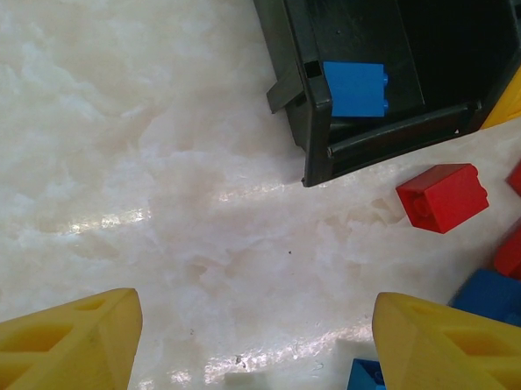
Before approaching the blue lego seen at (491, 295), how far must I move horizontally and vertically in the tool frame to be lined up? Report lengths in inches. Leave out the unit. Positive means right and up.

(6.3, -3.9)

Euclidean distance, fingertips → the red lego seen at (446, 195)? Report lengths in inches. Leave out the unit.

6.9

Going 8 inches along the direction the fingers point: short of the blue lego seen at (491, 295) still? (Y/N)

N

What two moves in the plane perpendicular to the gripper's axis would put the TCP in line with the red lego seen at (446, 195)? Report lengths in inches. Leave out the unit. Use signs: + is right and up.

(4.7, -1.2)

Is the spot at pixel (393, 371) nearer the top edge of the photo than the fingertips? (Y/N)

N

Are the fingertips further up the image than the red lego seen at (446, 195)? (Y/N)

N

